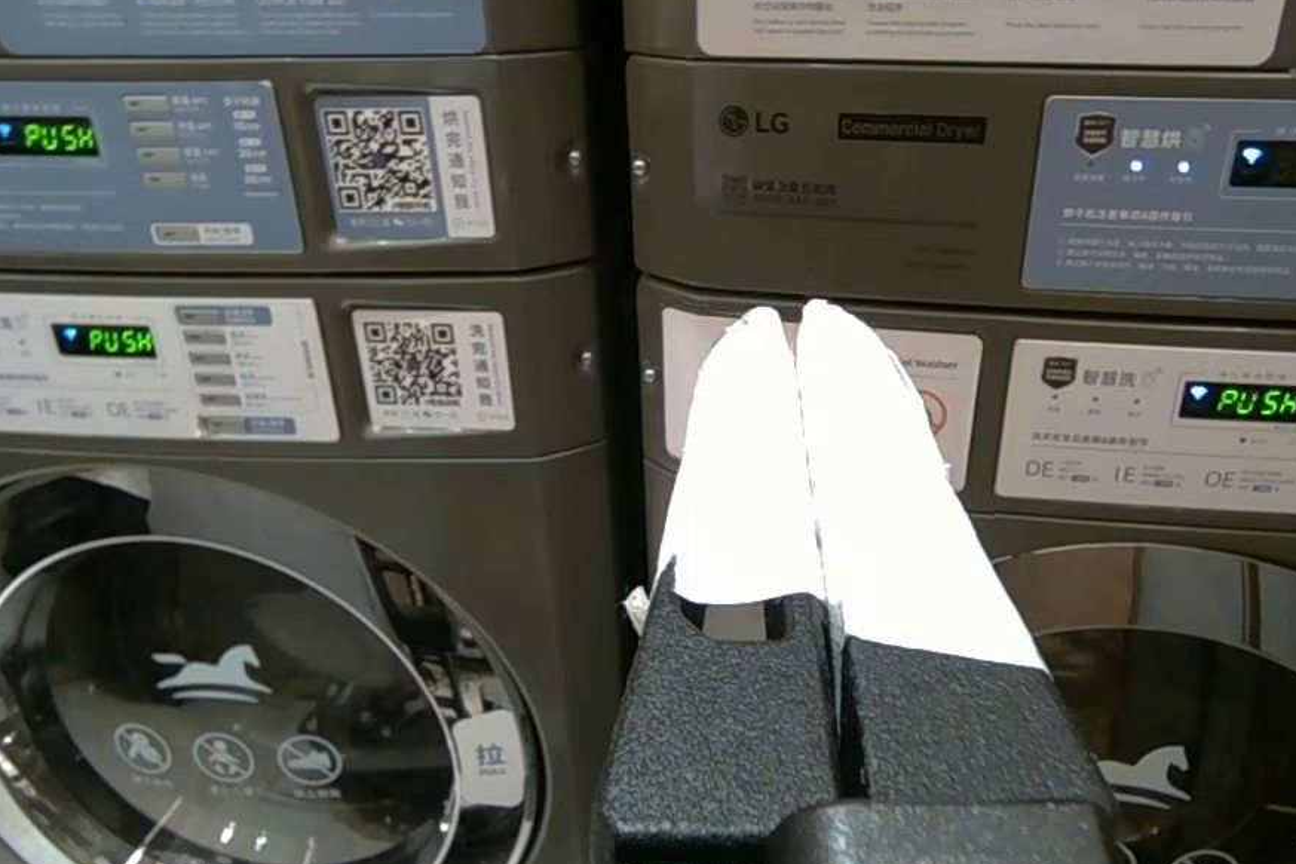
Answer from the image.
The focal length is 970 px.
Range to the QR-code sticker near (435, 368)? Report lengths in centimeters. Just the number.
64.1

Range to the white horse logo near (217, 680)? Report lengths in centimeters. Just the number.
78.6

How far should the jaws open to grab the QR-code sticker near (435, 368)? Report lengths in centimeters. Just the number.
9.7

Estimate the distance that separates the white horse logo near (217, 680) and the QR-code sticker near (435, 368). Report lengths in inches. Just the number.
14.4

